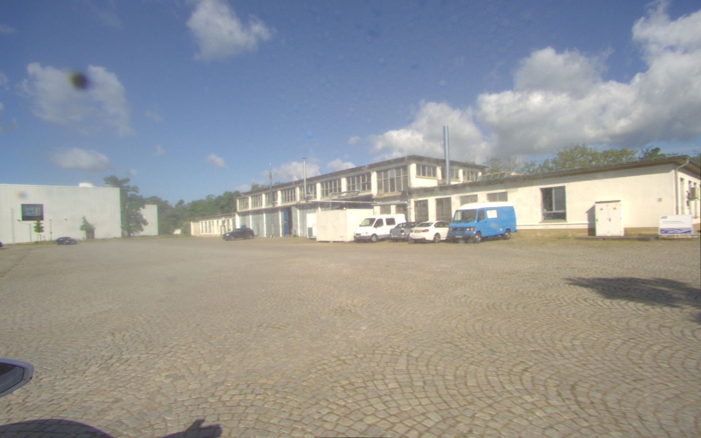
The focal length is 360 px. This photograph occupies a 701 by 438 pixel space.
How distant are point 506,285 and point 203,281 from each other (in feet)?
26.2

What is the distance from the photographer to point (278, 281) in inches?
369

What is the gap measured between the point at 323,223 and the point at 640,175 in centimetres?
2240

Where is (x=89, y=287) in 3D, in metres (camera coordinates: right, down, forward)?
(-7.22, 1.63, 9.92)

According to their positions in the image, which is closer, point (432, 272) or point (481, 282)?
point (481, 282)

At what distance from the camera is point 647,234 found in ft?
66.5

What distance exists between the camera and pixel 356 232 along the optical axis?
28.5 meters

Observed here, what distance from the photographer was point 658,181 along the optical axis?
65.1 feet

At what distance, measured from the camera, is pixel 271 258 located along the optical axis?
646 inches

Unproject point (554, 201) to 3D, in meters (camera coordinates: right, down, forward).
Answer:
(14.95, -1.72, 26.40)

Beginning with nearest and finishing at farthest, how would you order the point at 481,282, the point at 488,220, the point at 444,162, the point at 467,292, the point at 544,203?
the point at 467,292 → the point at 481,282 → the point at 488,220 → the point at 544,203 → the point at 444,162

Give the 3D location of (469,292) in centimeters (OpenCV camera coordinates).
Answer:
(252, 136, 763)

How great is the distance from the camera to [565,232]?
2342 centimetres

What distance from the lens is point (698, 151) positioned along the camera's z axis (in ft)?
180

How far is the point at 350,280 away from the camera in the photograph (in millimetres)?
9215

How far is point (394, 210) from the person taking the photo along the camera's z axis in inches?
1408

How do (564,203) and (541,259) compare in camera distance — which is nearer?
(541,259)

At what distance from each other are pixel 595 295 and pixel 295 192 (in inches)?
1758

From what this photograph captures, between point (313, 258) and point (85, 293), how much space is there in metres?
8.26

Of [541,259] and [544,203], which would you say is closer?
[541,259]

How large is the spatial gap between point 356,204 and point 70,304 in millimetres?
26249

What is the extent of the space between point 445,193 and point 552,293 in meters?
23.8

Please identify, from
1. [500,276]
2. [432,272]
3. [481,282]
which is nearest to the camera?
[481,282]
